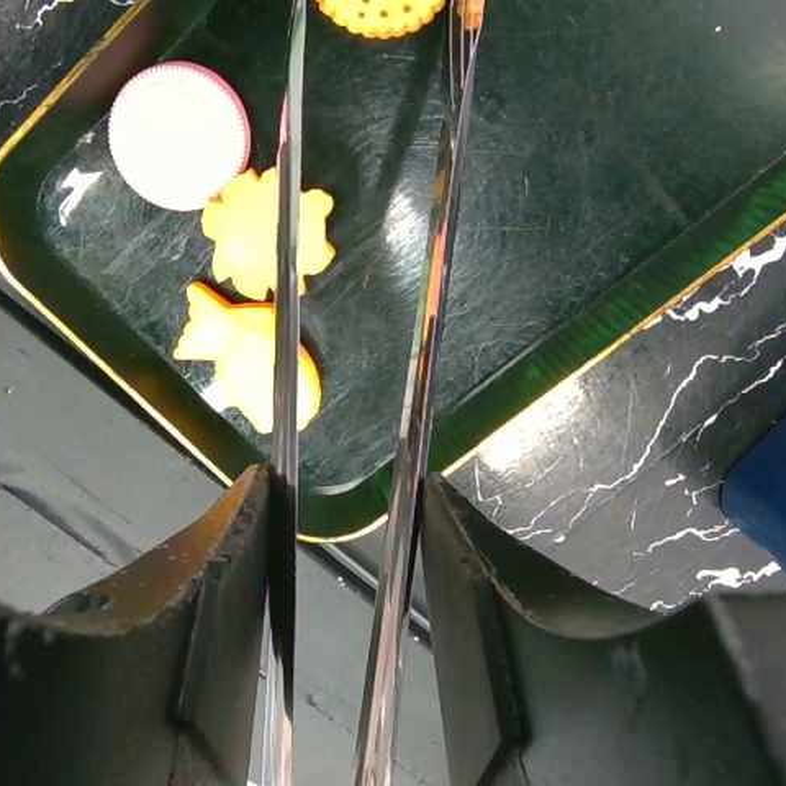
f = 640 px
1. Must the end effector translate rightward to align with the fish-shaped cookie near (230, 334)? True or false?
false
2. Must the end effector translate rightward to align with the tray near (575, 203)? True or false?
true
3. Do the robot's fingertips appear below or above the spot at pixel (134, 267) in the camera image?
In the camera image, the robot's fingertips are below the spot at pixel (134, 267).
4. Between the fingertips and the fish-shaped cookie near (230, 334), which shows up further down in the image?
In the image, the fingertips appear further down.
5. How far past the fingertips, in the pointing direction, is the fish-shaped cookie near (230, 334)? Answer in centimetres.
Approx. 8.2 centimetres.
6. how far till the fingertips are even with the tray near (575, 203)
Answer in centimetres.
11.9 centimetres more.
